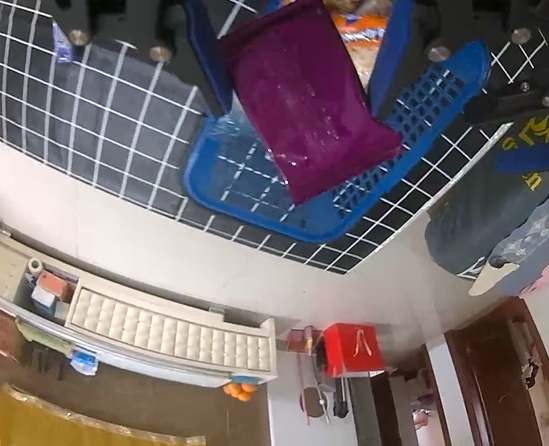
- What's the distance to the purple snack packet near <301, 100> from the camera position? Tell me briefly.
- Roughly 4 inches from the viewpoint.
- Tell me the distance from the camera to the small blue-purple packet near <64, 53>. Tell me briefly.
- Around 9 inches.
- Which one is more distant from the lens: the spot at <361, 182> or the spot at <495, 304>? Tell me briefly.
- The spot at <495, 304>, it's more distant.
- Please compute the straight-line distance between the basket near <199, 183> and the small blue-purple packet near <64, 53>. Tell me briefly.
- Estimated: 9 inches.
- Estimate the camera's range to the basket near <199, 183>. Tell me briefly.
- About 11 inches from the camera.
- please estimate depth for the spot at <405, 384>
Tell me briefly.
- The spot at <405, 384> sits about 131 inches away.
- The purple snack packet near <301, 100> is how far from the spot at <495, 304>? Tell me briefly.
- Best guess: 118 inches.
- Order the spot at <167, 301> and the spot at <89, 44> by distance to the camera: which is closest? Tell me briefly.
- I'd say the spot at <89, 44>.
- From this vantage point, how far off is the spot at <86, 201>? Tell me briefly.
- 41 inches or so.
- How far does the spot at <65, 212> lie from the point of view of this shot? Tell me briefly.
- Roughly 43 inches from the viewpoint.
